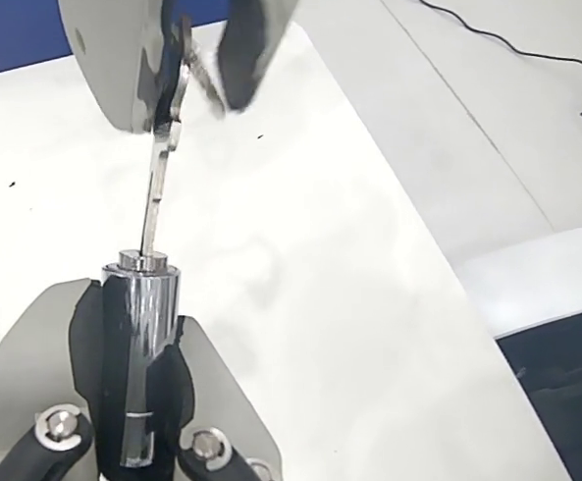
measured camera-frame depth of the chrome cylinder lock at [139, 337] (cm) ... 10.0
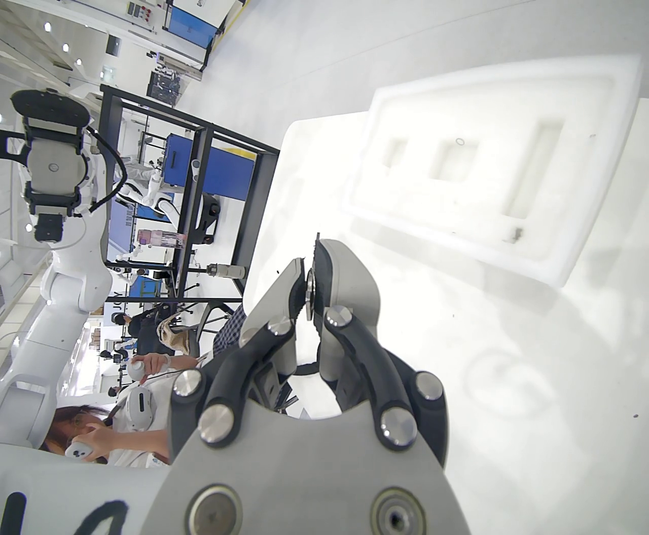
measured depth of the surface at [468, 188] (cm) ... 26.5
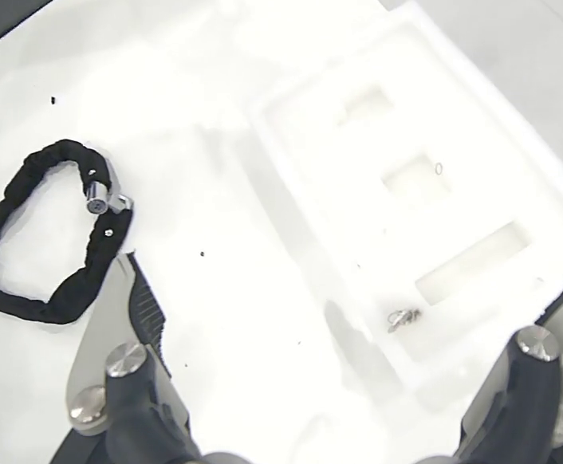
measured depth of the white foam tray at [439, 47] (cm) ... 33.5
